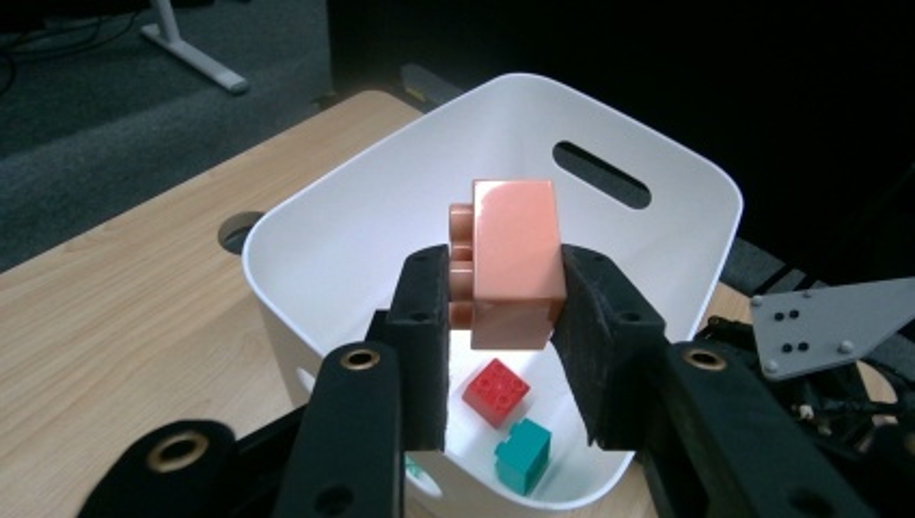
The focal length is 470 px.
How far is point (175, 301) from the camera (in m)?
0.34
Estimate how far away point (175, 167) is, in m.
1.28
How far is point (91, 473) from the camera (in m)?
0.26
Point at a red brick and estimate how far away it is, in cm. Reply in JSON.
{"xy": [497, 391], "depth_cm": 30.2}
